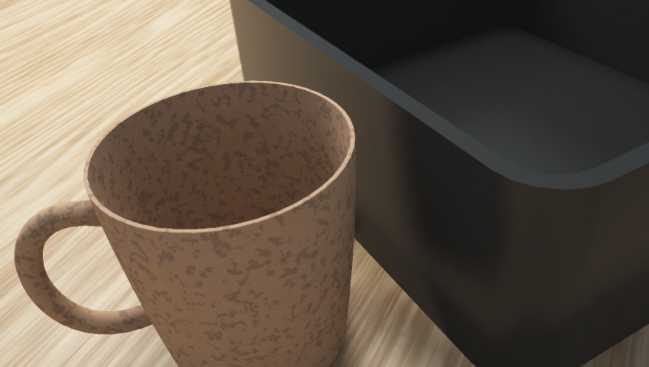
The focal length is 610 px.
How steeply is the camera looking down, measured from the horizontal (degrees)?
37°

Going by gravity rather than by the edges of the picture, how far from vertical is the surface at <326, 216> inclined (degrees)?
2°

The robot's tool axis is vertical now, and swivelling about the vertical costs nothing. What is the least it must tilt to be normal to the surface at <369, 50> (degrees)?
90°

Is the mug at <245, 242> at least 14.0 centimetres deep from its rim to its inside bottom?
no

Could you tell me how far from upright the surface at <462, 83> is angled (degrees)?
90°

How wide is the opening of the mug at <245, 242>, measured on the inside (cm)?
9.7 centimetres

